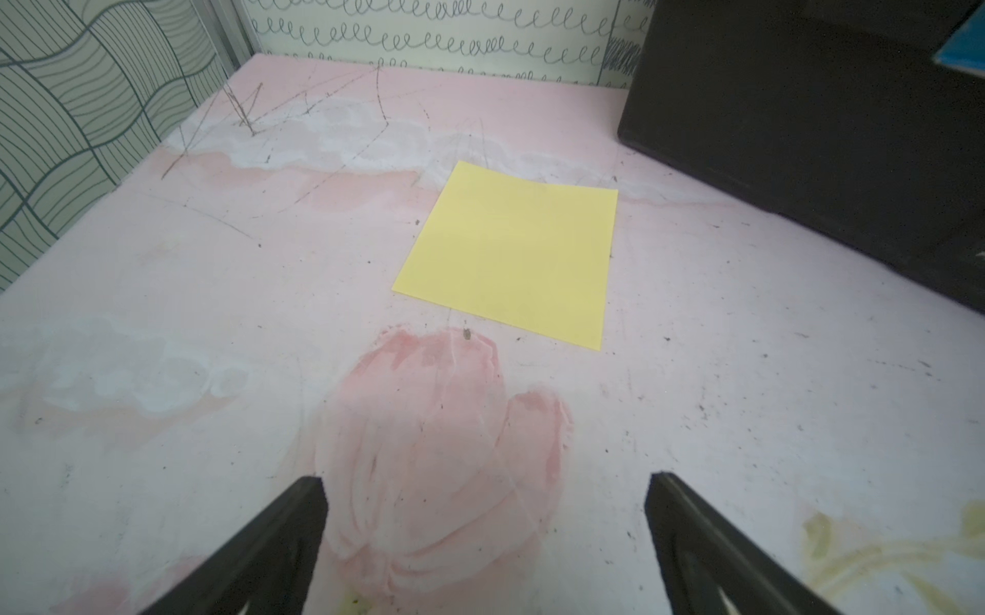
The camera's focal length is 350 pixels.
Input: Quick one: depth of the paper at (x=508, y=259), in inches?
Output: 8.5 inches
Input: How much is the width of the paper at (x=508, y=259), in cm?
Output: 12.1 centimetres
